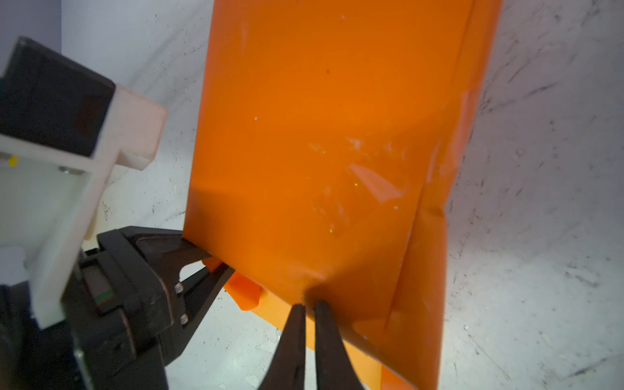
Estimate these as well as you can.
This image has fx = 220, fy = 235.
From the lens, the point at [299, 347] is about 0.069 metres away.
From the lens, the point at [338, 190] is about 0.084 metres away.
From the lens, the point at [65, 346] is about 0.085 metres away.
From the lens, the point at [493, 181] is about 0.129 metres away.
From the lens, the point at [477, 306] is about 0.133 metres away.
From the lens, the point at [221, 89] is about 0.116 metres away.
